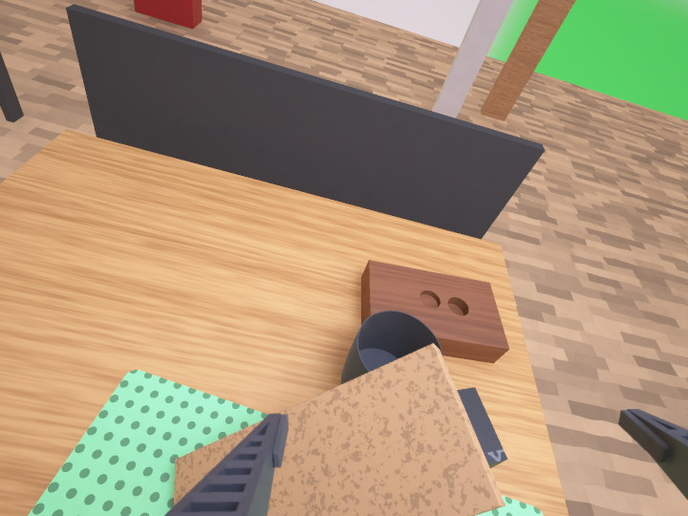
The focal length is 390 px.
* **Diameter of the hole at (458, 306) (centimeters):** 3
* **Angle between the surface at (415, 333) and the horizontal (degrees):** 89
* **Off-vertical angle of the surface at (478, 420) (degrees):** 90
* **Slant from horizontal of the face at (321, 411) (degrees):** 43
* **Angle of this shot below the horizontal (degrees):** 46
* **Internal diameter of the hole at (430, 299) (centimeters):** 3
